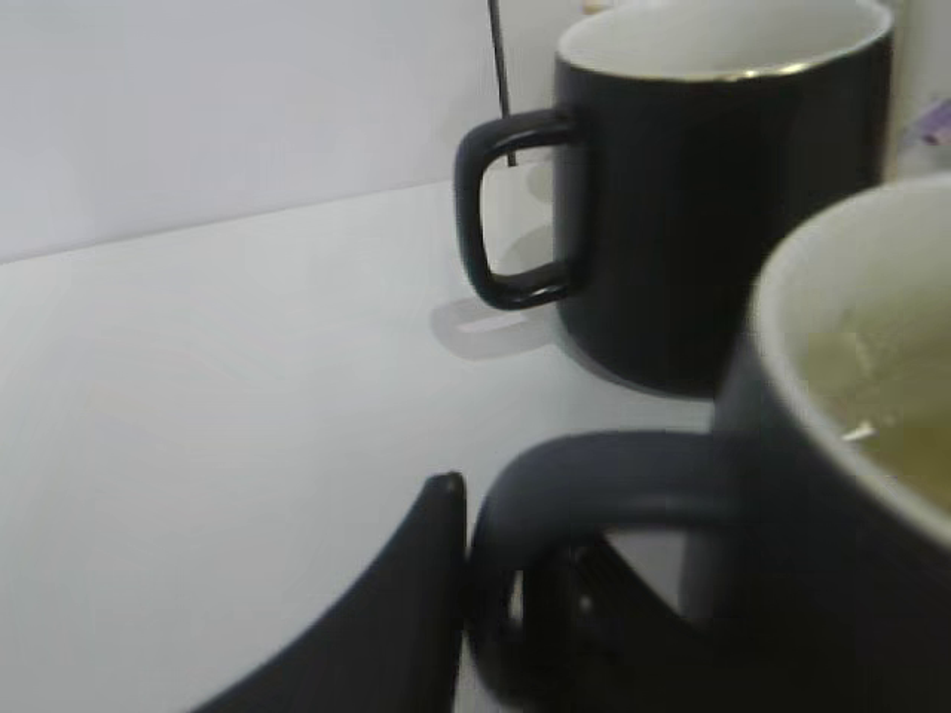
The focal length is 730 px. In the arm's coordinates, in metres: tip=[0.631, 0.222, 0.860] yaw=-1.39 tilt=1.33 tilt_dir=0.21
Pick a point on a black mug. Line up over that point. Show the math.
Black mug: at (708, 125)
Spot straight below the gripper: (509, 670)
Error right in the image ≈ 0.051 m
Error up in the image ≈ 0.078 m
Image right, in the arm's axes = (cos(yaw), sin(yaw)) = (cos(-1.39), sin(-1.39)) = (0.180, -0.984)
Image up, in the arm's axes = (-sin(yaw), cos(yaw)) = (0.984, 0.180)
Move = error right × image right + error up × image up = 0.051 × (0.180, -0.984) + 0.078 × (0.984, 0.180) = (0.086, -0.036) m
Goal = tip + move = (0.631, 0.222) + (0.086, -0.036) = (0.717, 0.186) m
Distance to move = √(0.086² + (-0.036)²) = 0.093 m
Already lined up (within 0.02 m)? 0.093 ≥ 0.02, so no
